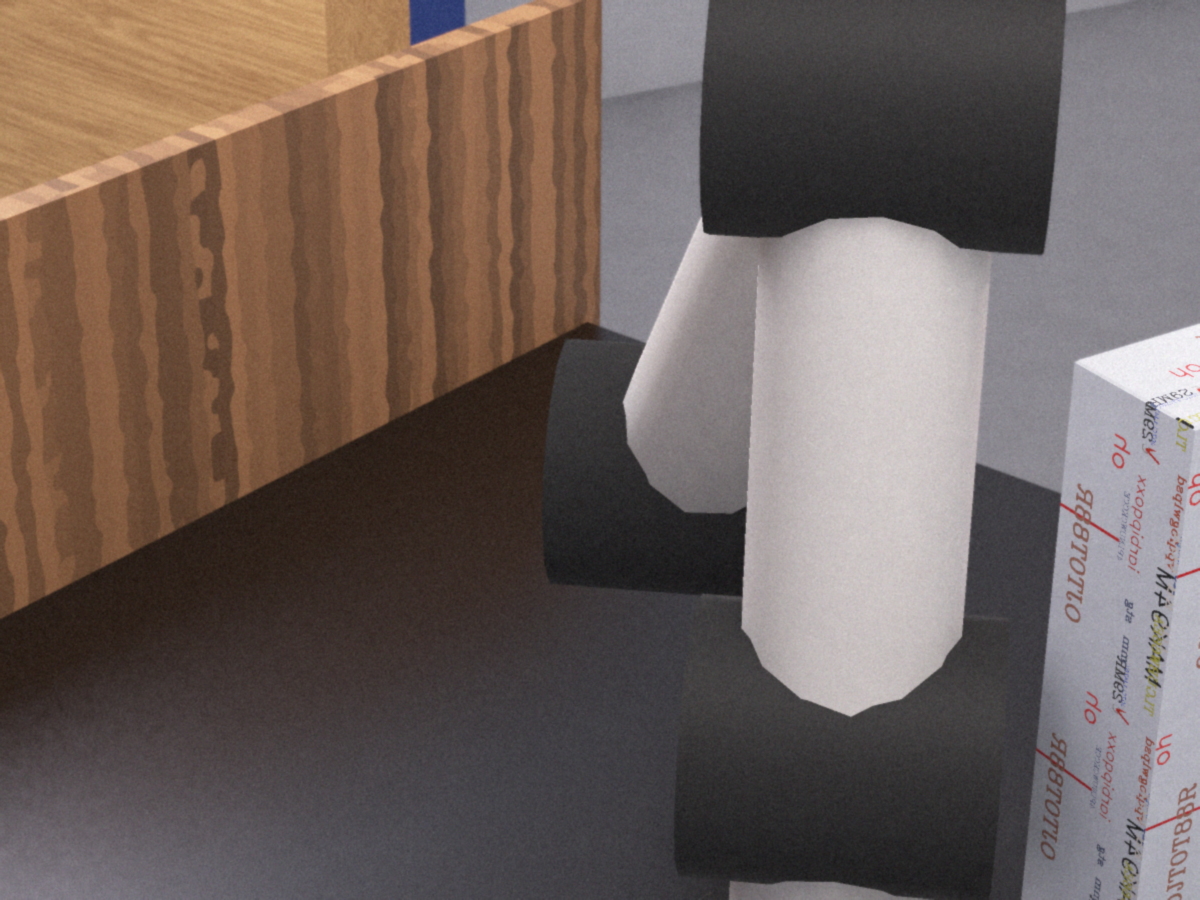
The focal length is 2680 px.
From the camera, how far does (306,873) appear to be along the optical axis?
1.115 metres

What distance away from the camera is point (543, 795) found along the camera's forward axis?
3.823 feet

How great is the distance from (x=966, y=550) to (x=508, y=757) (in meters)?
0.333

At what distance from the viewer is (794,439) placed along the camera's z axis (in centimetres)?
89.0

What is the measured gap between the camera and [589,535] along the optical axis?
1057mm

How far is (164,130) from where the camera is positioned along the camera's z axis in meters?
2.326

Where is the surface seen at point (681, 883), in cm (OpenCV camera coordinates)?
(3.4, 17.9, 111.1)

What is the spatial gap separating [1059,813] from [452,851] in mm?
292

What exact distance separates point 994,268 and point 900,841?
8.720 ft

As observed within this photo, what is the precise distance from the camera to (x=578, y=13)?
1.494m

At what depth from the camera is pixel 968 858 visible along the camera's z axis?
36.10 inches

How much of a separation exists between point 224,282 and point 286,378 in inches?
3.08

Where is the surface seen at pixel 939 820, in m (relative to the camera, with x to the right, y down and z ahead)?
(0.115, 0.126, 0.911)

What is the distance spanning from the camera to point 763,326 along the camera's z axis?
0.893m

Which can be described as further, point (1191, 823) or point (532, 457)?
point (532, 457)

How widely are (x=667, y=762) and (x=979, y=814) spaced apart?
297 mm

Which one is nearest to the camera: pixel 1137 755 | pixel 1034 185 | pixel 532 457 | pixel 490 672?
pixel 1034 185

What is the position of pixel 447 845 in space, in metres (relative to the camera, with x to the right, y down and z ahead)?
(-0.064, 0.167, 1.133)

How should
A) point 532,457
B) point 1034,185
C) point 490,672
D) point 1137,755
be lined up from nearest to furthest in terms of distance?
point 1034,185, point 1137,755, point 490,672, point 532,457

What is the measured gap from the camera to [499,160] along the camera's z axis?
1.480 m

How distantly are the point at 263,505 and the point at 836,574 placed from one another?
555 millimetres

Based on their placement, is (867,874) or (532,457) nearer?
(867,874)

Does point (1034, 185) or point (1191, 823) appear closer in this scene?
point (1034, 185)
